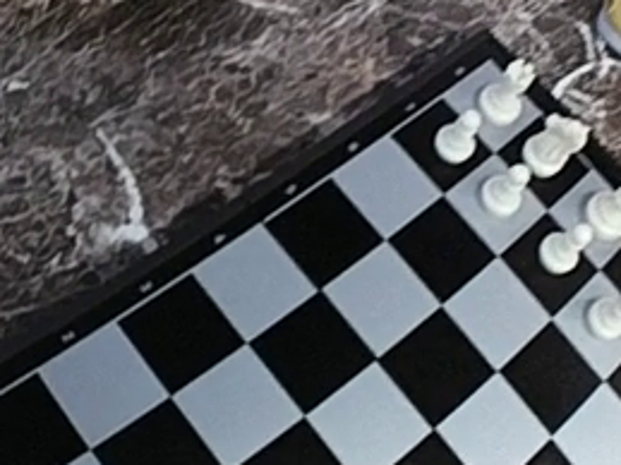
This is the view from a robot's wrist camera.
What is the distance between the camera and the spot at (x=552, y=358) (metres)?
Looks like 0.296 m.
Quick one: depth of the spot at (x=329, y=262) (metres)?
It's roughly 0.295 m from the lens.
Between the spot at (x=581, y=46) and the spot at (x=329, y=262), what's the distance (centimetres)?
Straight line: 18.3 cm.
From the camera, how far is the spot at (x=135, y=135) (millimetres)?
It's 319 mm away.
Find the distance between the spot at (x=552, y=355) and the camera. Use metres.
The depth is 0.296 m.
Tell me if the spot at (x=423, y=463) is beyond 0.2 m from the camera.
yep
